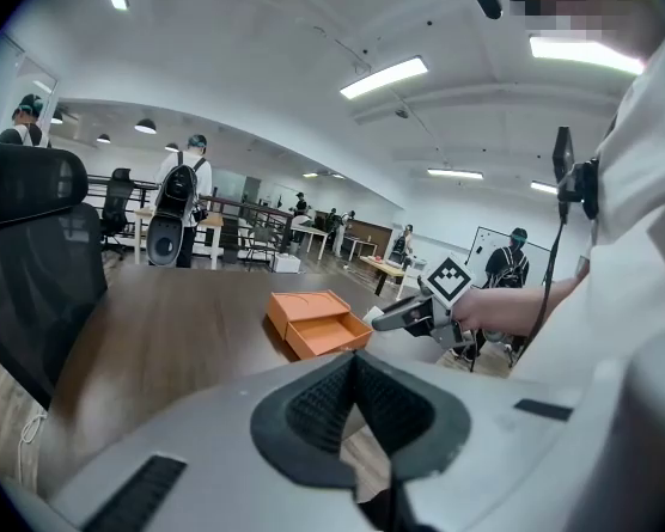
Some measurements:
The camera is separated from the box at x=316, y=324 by 59 cm.
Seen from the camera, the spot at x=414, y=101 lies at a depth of 213 cm.
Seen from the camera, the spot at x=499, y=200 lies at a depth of 329 cm.
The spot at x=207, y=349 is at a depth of 37 cm.
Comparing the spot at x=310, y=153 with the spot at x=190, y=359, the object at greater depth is the spot at x=310, y=153.
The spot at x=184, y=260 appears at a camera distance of 158 cm.
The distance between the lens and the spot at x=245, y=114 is 239 cm.
